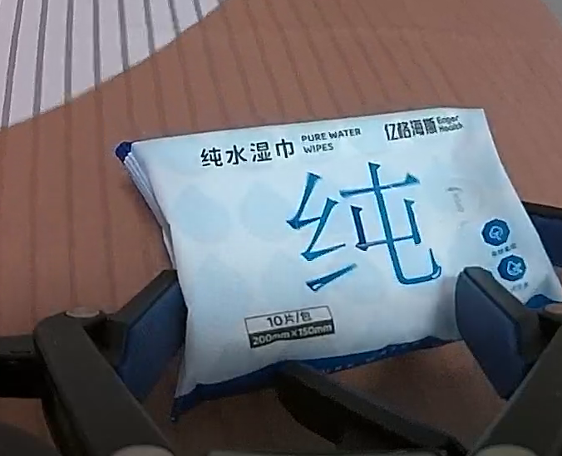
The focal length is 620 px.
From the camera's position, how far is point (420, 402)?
18.4 cm

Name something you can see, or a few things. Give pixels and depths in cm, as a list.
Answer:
- brown bed (397, 41): 29.8 cm

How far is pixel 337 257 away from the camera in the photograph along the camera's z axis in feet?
0.51

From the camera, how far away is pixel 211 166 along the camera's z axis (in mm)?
165

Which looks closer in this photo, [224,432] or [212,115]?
[224,432]

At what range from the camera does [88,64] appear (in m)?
0.25

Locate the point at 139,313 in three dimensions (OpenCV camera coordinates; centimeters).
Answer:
(-2.9, 1.8, 12.4)

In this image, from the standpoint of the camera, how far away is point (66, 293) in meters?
0.18

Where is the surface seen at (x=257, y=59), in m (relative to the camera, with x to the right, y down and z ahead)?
(-0.011, -0.074, 0.267)

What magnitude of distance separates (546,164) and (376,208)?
0.458ft

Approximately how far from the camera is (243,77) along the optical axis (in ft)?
0.85

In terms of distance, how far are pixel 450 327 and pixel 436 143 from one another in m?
0.06

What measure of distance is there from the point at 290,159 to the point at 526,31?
0.24 meters

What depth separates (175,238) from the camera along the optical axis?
154 mm

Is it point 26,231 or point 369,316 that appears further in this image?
point 26,231

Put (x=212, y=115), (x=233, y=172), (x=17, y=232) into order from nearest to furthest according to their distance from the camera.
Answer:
(x=233, y=172), (x=17, y=232), (x=212, y=115)

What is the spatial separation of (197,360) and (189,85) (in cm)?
14.1

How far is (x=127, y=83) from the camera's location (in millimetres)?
243
